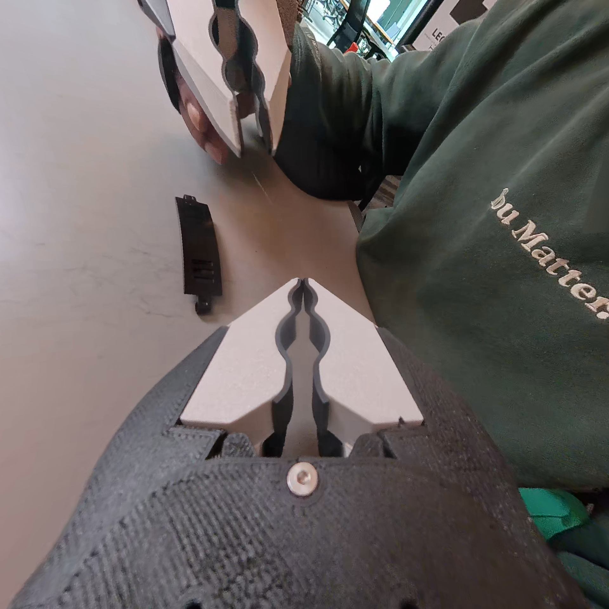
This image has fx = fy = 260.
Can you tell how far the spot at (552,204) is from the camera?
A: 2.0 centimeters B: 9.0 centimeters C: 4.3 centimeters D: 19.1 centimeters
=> D
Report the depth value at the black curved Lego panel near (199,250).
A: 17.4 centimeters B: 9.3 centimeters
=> A
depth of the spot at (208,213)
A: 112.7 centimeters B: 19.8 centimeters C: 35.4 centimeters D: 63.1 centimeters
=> B
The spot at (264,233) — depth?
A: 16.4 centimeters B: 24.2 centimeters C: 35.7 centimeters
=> B
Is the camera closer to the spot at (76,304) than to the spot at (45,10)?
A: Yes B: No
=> A
